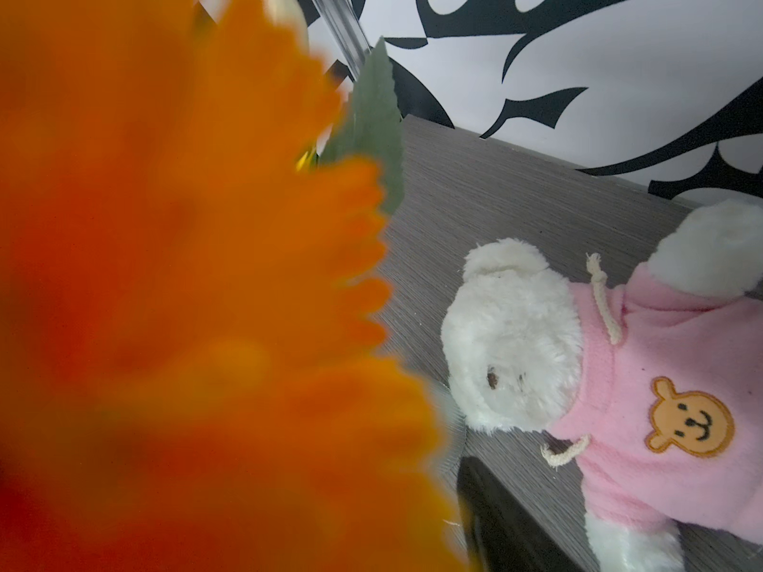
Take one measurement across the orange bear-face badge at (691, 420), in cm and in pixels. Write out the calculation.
Actual size ≈ 3.0 cm
Edge pixels: (687, 452), (695, 391)
Size in pixels = √((695 − 687)² + (452 − 391)²) = 62 px
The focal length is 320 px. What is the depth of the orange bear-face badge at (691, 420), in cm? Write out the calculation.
Depth = focal length × actual size ÷ size in pixels = 320 × 3.0 ÷ 62 = 15.5 cm
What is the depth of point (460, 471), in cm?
9.2
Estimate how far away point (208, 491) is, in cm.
6.8
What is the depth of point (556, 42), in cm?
28.1
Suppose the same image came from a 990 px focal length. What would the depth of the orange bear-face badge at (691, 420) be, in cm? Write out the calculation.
Depth = focal length × actual size ÷ size in pixels = 990 × 3.0 ÷ 62 = 47.9 cm
